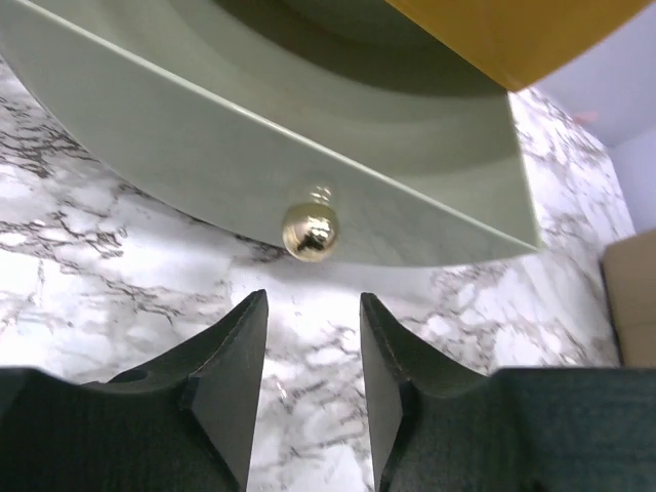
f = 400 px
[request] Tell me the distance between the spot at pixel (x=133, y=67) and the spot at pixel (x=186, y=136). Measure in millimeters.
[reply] Approx. 25 millimeters
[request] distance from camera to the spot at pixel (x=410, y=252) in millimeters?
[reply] Approx. 186 millimeters
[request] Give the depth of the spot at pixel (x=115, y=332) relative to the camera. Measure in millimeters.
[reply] Approx. 157 millimeters
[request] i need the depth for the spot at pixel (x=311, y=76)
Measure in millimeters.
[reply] Approx. 242 millimeters
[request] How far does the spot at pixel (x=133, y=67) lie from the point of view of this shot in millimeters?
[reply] Approx. 94 millimeters
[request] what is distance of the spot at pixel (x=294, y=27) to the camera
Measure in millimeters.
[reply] Approx. 241 millimeters
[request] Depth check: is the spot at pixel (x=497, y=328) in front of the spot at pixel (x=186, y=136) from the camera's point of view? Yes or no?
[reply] No
